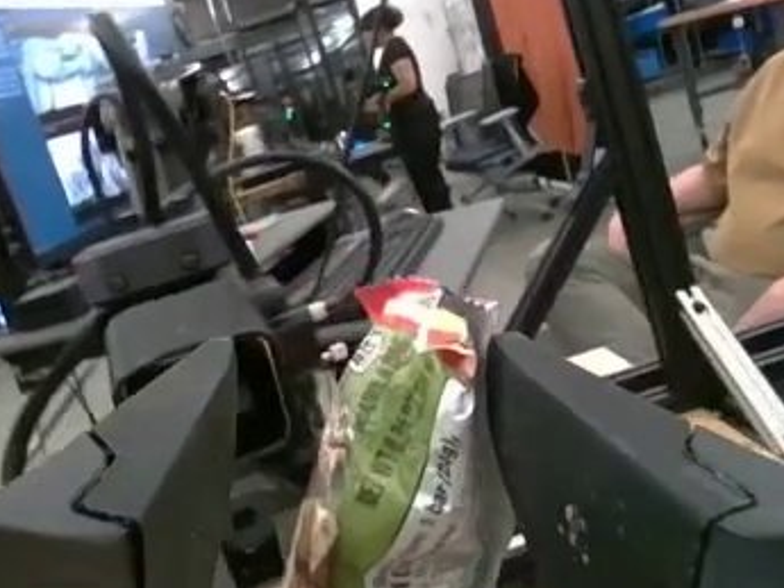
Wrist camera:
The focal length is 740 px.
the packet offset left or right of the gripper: 6 mm to the right.
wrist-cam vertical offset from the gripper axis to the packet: 14 mm down.
